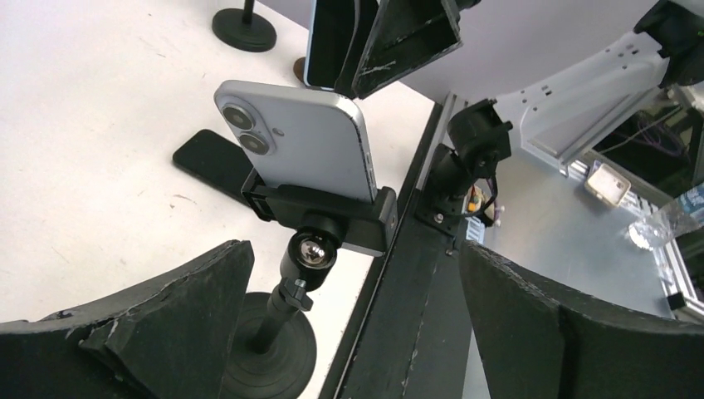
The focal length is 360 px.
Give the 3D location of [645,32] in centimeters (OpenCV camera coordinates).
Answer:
(35.2, -21.4, 42.8)

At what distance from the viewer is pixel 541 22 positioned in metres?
0.666

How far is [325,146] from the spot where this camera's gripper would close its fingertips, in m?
0.051

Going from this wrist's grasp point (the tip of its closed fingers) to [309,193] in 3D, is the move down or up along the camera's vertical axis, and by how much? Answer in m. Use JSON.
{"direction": "up", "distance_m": 0.027}

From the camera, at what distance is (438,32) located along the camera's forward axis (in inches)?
9.93

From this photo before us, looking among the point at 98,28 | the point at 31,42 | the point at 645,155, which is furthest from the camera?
the point at 645,155

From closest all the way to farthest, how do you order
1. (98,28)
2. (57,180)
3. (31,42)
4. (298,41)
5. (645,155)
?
1. (57,180)
2. (31,42)
3. (98,28)
4. (298,41)
5. (645,155)

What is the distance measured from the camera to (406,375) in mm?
391

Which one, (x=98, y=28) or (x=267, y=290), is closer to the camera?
(x=267, y=290)

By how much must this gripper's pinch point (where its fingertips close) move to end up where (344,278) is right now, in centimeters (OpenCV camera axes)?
(-1.0, 6.5, 28.2)

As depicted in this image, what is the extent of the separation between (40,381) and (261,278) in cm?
34.5

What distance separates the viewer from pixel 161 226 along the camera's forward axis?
387mm

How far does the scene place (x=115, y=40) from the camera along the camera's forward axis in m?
0.524

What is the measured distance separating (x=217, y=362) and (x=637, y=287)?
0.770m

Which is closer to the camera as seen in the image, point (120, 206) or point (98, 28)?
point (120, 206)

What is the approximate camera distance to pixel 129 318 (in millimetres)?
74

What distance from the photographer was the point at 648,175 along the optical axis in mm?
2376

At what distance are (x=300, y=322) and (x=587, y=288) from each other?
0.492 metres

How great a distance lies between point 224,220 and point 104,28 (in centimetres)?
37.7

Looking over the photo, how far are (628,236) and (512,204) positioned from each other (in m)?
0.303

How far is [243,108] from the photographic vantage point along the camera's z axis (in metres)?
0.161

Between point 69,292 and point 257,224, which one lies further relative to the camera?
point 257,224

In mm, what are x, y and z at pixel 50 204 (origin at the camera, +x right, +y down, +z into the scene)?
(-304, -5, 358)

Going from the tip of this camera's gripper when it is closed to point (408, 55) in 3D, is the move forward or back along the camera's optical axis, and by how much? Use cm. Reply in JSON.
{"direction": "forward", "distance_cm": 10.6}

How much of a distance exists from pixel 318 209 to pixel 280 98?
0.067 m

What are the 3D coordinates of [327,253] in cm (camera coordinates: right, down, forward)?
(-1.5, 2.4, 19.7)

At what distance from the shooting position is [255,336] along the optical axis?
1.080 ft
